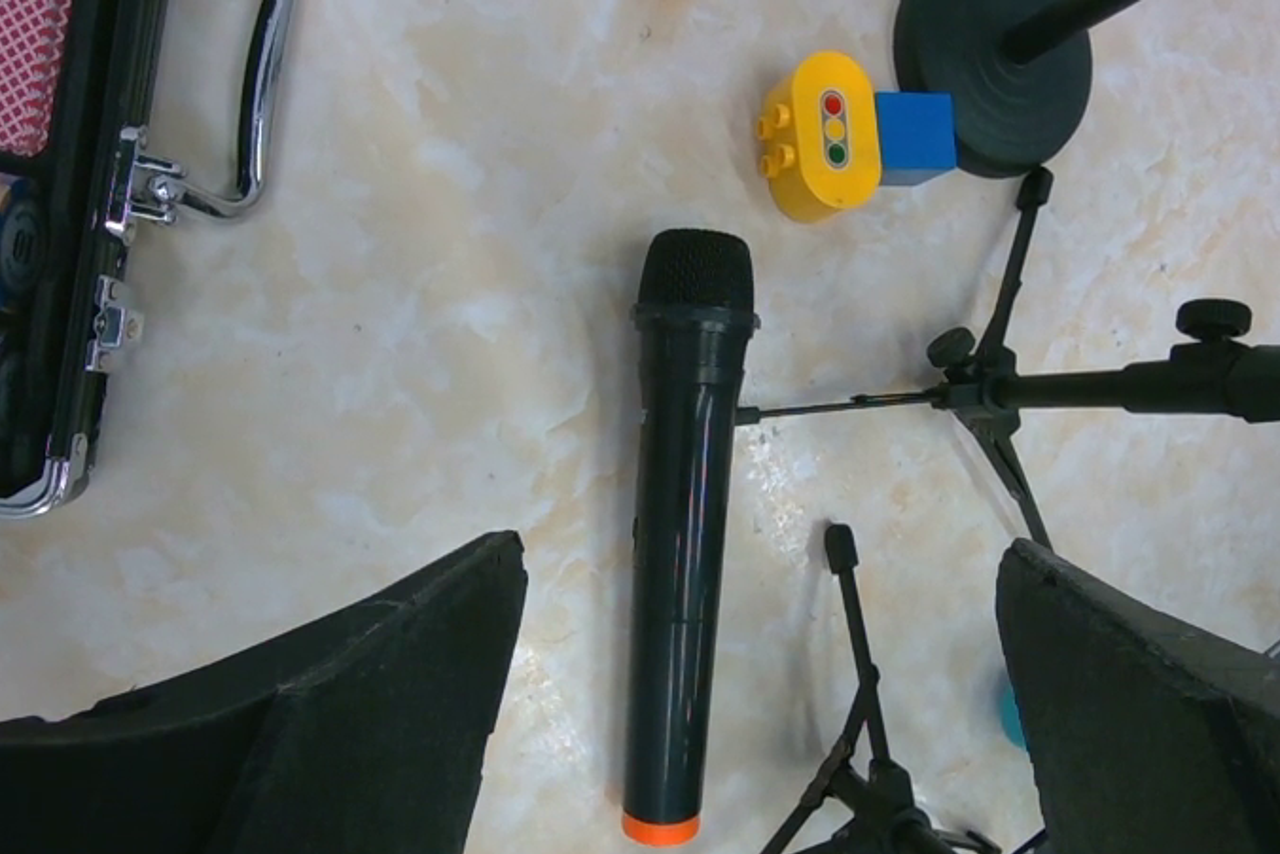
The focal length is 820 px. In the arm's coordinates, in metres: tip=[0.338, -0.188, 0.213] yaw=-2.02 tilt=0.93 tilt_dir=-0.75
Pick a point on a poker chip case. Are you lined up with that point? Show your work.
Poker chip case: at (55, 180)
Going straight down, the gripper lands at: (568, 502)
Gap right in the picture: about -0.154 m
Gap up in the picture: about 0.097 m
Picture right, in the arm's axes = (cos(yaw), sin(yaw)) = (cos(-2.02), sin(-2.02)) = (-0.434, -0.901)
Picture up, in the arm's axes = (-sin(yaw), cos(yaw)) = (0.901, -0.434)
Move = gap right * picture right + gap up * picture up = -0.154 * (-0.434, -0.901) + 0.097 * (0.901, -0.434) = (0.154, 0.097) m
New position = tip + move = (0.338, -0.188) + (0.154, 0.097) = (0.492, -0.091) m
Distance to move = sqrt(0.154^2 + 0.097^2) = 0.182 m
Lined up (within 0.02 m)? 0.182 >= 0.02, so no
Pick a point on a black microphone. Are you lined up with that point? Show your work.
Black microphone: at (695, 320)
Going straight down, the gripper lands at: (568, 502)
Gap right in the picture: about 0.037 m
Gap up in the picture: about 0.069 m
Picture right, in the arm's axes = (cos(yaw), sin(yaw)) = (cos(-2.02), sin(-2.02)) = (-0.434, -0.901)
Picture up, in the arm's axes = (-sin(yaw), cos(yaw)) = (0.901, -0.434)
Move = gap right * picture right + gap up * picture up = 0.037 * (-0.434, -0.901) + 0.069 * (0.901, -0.434) = (0.046, -0.063) m
New position = tip + move = (0.338, -0.188) + (0.046, -0.063) = (0.384, -0.251) m
Distance to move = sqrt(0.046^2 + (-0.063)^2) = 0.078 m
Lined up (within 0.02 m)? 0.078 >= 0.02, so no
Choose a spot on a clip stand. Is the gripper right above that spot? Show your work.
Clip stand: at (887, 841)
Going straight down, the gripper lands at: (568, 502)
Gap right in the picture: about 0.106 m
Gap up in the picture: about -0.125 m
Picture right, in the arm's axes = (cos(yaw), sin(yaw)) = (cos(-2.02), sin(-2.02)) = (-0.434, -0.901)
Picture up, in the arm's axes = (-sin(yaw), cos(yaw)) = (0.901, -0.434)
Move = gap right * picture right + gap up * picture up = 0.106 * (-0.434, -0.901) + (-0.125) * (0.901, -0.434) = (-0.159, -0.041) m
New position = tip + move = (0.338, -0.188) + (-0.159, -0.041) = (0.179, -0.229) m
Distance to move = sqrt((-0.159)^2 + (-0.041)^2) = 0.164 m
Lined up (within 0.02 m)? 0.164 >= 0.02, so no
